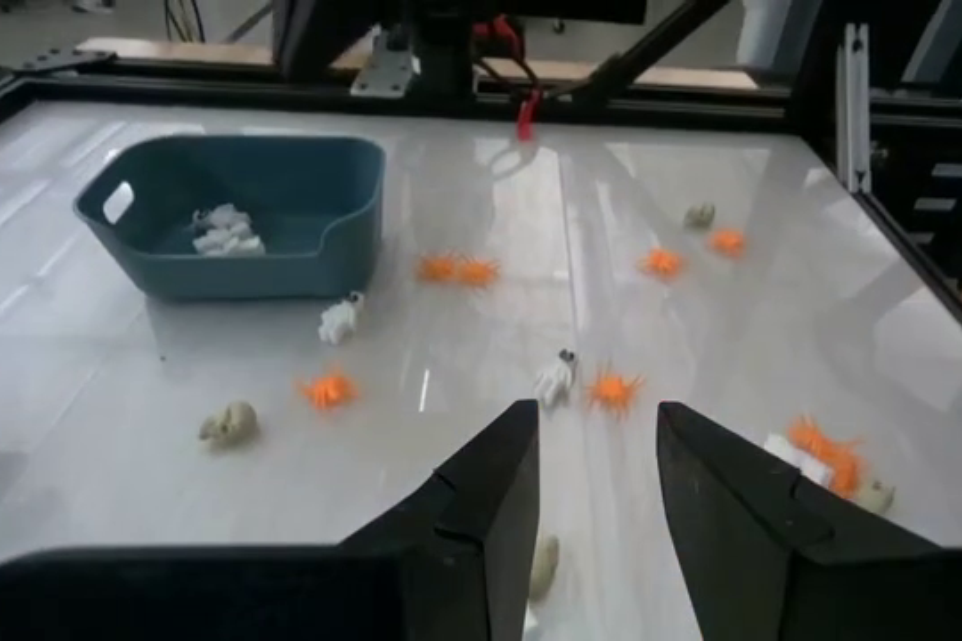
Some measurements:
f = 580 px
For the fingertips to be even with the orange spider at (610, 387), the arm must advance 183 millimetres.
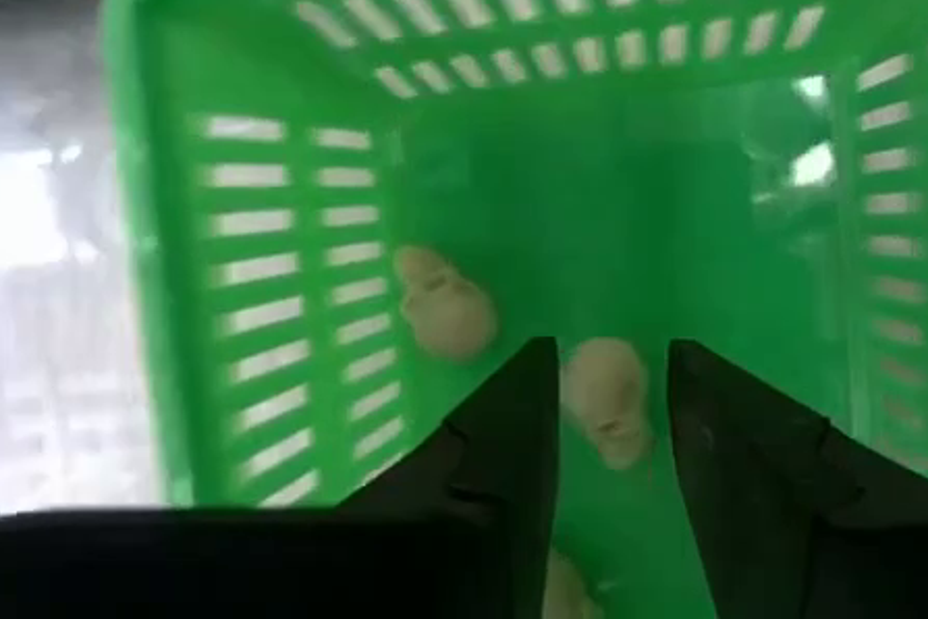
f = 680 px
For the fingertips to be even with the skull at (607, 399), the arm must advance 11 millimetres.
